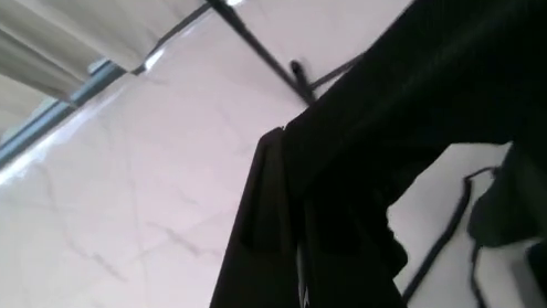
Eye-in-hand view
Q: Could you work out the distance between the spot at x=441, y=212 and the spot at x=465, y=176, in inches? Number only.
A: 4.4
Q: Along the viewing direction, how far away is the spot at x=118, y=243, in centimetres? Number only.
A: 138.7
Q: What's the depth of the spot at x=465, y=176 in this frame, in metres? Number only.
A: 0.933
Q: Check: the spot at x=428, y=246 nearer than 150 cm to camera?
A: yes
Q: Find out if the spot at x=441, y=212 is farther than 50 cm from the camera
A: yes
